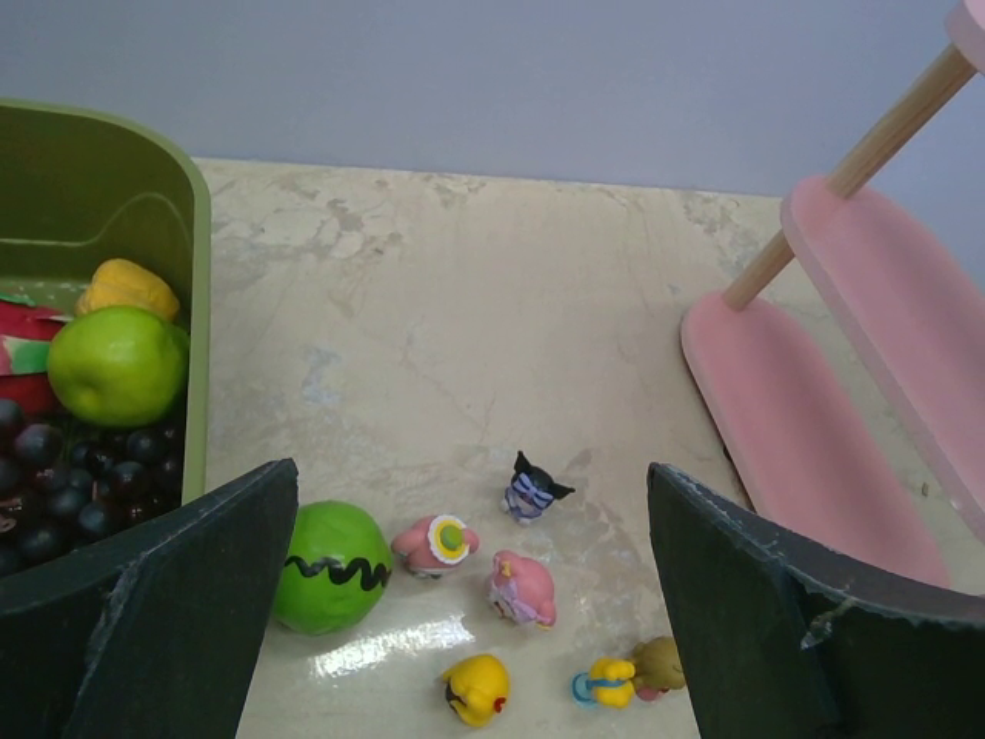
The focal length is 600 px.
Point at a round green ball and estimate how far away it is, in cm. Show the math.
Location: (340, 561)
Edges: (320, 632), (354, 506)
Size in the image = sqrt((354 - 320)**2 + (632 - 506)**2) = 131 px
Actual size ~ 7.5 cm
Depth = focal length * actual size / size in the image = 600 * 7.5 / 131 = 34.4 cm
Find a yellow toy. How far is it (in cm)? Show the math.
Location: (477, 684)
Edges: (458, 663), (498, 712)
Size in the image = sqrt((498 - 458)**2 + (712 - 663)**2) = 63 px
Actual size ~ 3.7 cm
Depth = focal length * actual size / size in the image = 600 * 3.7 / 63 = 35.2 cm
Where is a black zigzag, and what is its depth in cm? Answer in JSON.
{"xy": [371, 576], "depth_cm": 35.9}
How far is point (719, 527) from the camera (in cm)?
9.9
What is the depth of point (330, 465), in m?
0.46
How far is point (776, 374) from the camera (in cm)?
63.4
